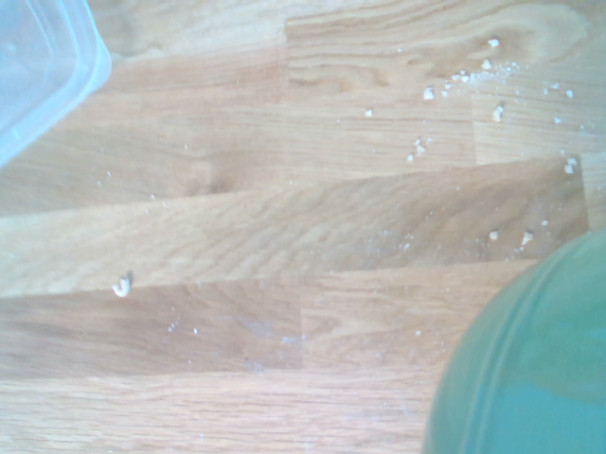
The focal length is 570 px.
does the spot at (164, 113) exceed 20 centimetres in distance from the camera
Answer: yep
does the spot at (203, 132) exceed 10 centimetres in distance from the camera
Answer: yep
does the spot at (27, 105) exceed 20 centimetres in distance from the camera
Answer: yep
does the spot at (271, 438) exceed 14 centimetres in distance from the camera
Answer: yep
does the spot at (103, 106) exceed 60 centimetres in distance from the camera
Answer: nope
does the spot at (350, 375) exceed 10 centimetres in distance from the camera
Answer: yep
